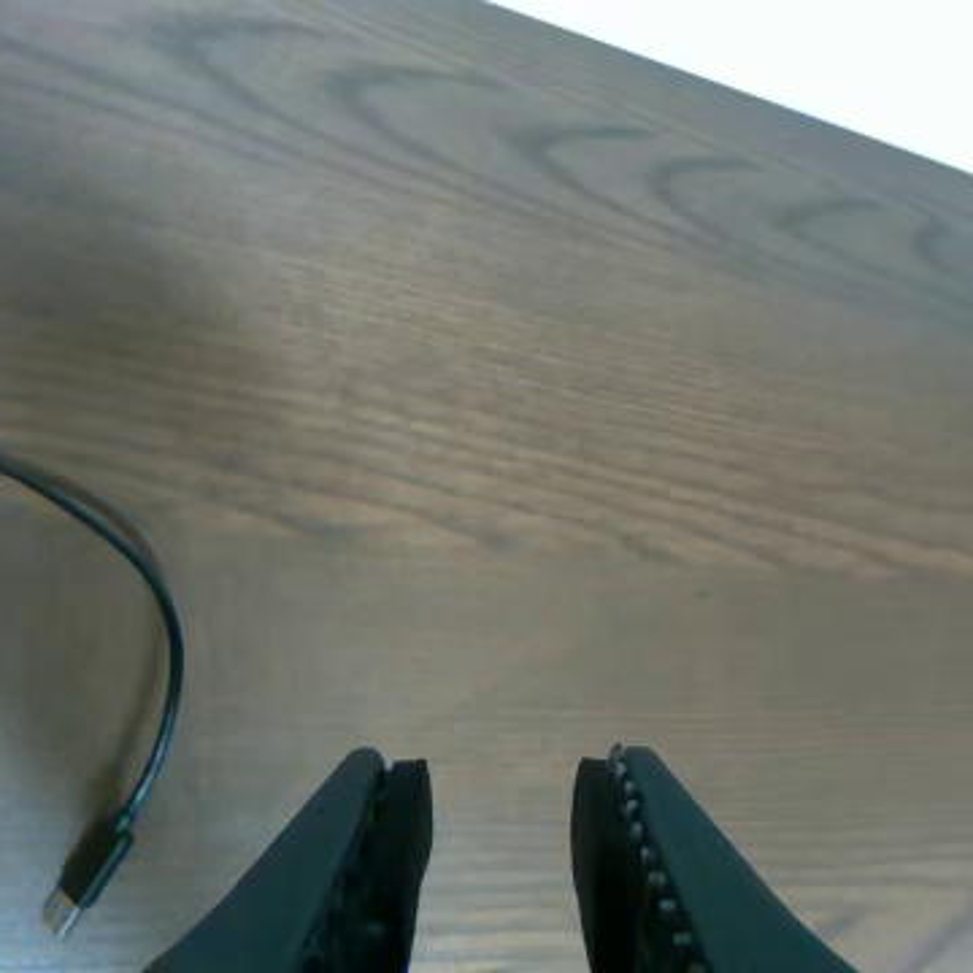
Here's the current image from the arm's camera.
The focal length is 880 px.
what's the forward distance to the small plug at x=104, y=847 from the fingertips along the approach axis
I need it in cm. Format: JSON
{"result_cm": 15.5}
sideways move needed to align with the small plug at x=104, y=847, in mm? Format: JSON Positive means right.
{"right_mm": -145}
